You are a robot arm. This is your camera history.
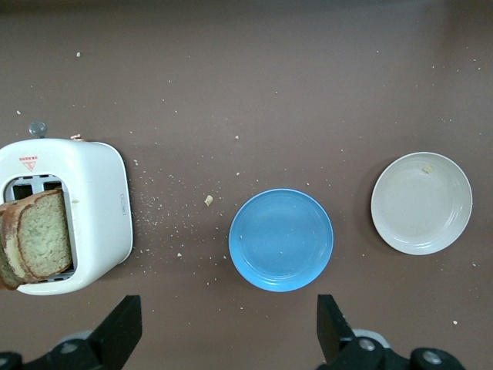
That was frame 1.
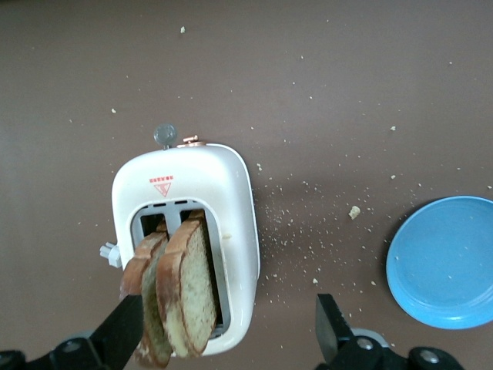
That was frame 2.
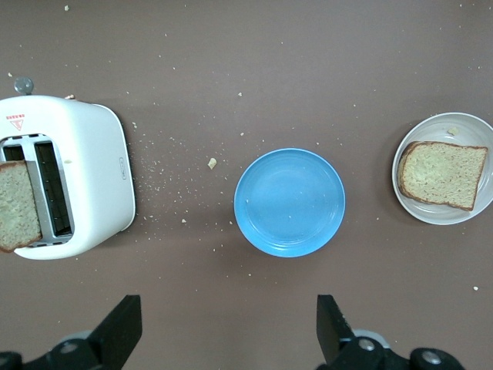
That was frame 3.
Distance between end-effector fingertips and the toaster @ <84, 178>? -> 32.0 cm
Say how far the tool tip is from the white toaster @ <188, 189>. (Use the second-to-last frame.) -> 14.6 cm
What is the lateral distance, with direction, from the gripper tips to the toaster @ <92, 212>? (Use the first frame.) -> left 21.4 cm
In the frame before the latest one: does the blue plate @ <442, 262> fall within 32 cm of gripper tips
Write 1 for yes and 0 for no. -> 0
